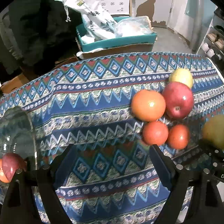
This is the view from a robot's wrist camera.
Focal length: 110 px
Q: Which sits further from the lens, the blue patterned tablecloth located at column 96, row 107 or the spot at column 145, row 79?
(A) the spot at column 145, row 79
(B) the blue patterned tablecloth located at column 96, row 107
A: (A) the spot at column 145, row 79
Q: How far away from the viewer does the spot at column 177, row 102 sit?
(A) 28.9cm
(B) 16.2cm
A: (B) 16.2cm
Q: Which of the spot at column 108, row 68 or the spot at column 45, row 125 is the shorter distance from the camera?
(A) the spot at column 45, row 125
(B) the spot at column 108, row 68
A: (A) the spot at column 45, row 125
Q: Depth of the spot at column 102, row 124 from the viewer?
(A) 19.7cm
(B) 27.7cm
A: (A) 19.7cm
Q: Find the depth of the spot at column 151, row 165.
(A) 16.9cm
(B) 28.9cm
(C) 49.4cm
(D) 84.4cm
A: (A) 16.9cm
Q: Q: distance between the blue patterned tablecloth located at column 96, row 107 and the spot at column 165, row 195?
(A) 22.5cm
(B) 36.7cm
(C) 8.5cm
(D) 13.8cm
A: (A) 22.5cm
